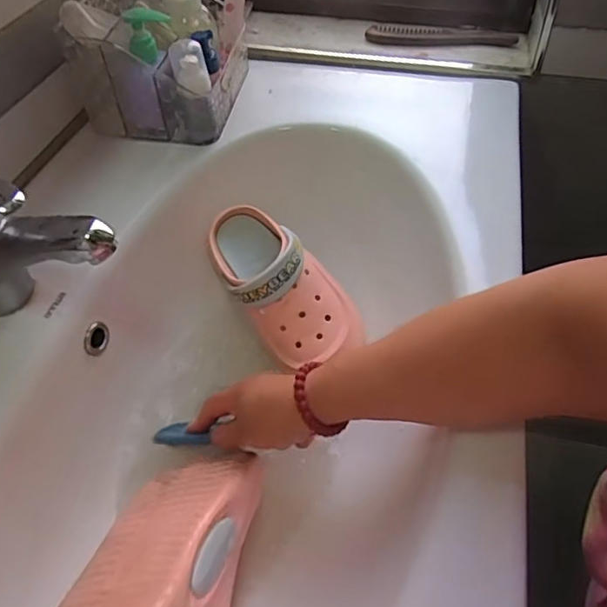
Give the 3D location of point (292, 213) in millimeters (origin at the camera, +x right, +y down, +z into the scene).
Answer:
(-11, -109, 623)

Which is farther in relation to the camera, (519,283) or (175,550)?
(175,550)

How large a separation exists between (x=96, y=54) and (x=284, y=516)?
1.530 feet

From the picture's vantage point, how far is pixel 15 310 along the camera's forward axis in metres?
0.467

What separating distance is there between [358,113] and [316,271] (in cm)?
20.3

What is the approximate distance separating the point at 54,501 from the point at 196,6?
51.9 centimetres

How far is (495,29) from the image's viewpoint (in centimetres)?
68.5

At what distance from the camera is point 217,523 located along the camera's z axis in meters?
0.403

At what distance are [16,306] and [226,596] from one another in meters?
0.277

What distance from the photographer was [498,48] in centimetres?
65.5

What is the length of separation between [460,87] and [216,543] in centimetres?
55.3

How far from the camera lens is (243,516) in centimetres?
42.4

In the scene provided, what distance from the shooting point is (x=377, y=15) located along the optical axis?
717 millimetres

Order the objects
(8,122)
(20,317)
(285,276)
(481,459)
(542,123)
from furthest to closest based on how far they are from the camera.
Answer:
1. (542,123)
2. (8,122)
3. (285,276)
4. (20,317)
5. (481,459)

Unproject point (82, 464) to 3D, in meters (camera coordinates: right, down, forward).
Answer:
(-0.175, 0.124, 0.467)

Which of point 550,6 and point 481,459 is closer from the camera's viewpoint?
point 481,459

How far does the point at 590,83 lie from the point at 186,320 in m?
0.552

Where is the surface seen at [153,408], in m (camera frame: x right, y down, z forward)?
(-0.142, 0.095, 0.548)

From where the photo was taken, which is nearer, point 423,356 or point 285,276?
point 423,356

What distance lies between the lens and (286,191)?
2.003ft

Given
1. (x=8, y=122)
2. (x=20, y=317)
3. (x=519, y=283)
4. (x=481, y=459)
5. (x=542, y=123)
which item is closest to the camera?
(x=519, y=283)

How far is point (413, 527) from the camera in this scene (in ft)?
1.201

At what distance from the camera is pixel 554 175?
0.709 metres
